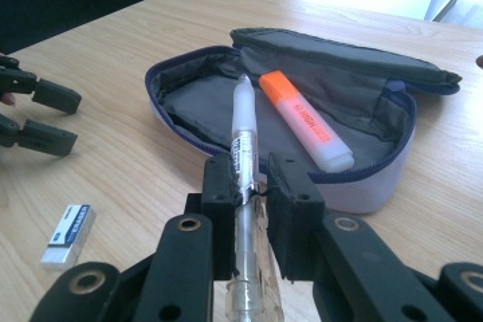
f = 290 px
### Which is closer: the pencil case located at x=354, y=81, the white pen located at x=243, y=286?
The closer one is the white pen.

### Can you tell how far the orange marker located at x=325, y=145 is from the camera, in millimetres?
Roughly 211 mm from the viewpoint.

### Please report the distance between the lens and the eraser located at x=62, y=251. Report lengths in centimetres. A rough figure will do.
It's roughly 18 cm from the lens.

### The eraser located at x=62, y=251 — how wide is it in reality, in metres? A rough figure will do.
Looks like 0.02 m.

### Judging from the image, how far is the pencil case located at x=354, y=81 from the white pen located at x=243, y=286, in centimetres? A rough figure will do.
Close to 22 cm.

